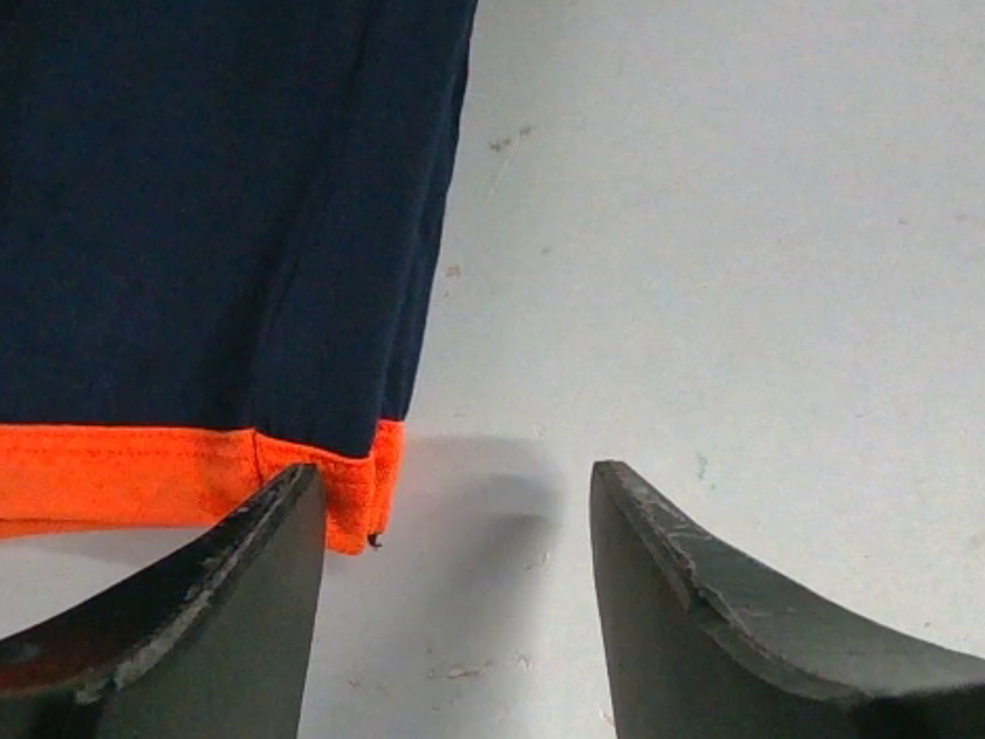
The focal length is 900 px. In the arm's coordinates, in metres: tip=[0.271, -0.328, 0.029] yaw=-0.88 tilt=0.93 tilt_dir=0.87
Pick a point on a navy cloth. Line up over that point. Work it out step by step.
Navy cloth: pixel (30, 126)
Going straight down, the gripper lands at: (479, 479)
Gap right in the picture ≈ -0.090 m
Gap up in the picture ≈ 0.070 m
Picture right, in the arm's axes = (cos(yaw), sin(yaw)) = (cos(-0.88), sin(-0.88)) = (0.637, -0.771)
Picture up, in the arm's axes = (-sin(yaw), cos(yaw)) = (0.771, 0.637)
Move = gap right × picture right + gap up × picture up = -0.090 × (0.637, -0.771) + 0.070 × (0.771, 0.637) = (-0.003, 0.114) m
Goal = tip + move = (0.271, -0.328) + (-0.003, 0.114) = (0.268, -0.214) m
Length of the move = √((-0.003)² + 0.114²) = 0.114 m
Lined up already (within 0.02 m)? 0.114 ≥ 0.02, so no
